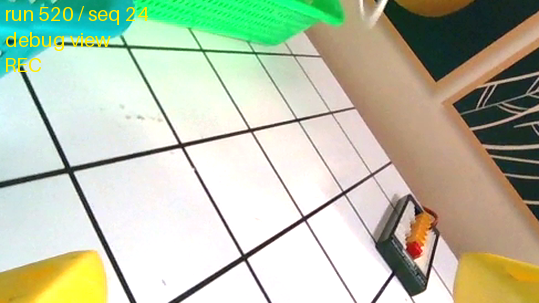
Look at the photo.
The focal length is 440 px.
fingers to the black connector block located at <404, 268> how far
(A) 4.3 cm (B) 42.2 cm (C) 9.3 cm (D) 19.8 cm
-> B
